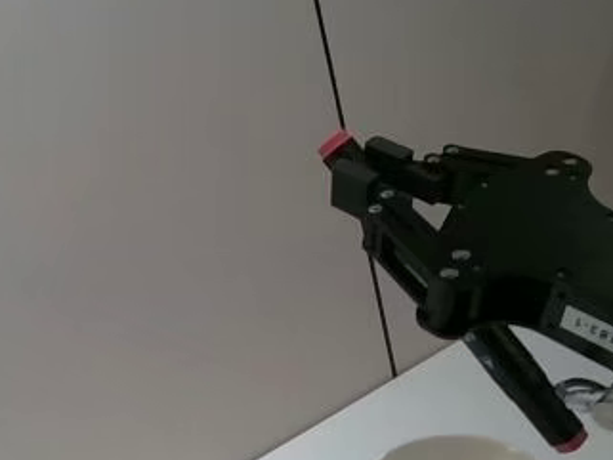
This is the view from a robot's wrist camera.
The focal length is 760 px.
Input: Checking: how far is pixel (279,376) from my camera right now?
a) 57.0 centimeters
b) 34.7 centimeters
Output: a) 57.0 centimeters
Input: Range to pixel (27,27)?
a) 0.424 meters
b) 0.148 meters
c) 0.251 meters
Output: a) 0.424 meters
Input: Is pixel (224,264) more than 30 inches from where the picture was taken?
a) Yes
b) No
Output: b) No
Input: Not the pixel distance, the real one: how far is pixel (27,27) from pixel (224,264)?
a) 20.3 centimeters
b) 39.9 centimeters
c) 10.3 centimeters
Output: a) 20.3 centimeters
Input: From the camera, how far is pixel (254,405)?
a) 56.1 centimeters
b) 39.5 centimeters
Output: a) 56.1 centimeters
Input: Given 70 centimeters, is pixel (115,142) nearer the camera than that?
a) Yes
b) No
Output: a) Yes
